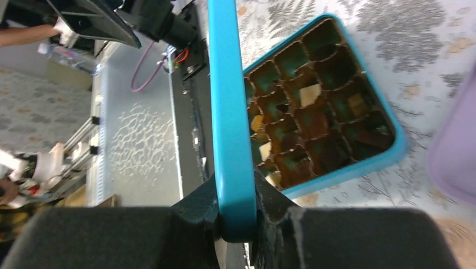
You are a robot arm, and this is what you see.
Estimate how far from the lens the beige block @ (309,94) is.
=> about 0.316 m
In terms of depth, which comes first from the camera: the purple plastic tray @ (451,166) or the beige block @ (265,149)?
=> the purple plastic tray
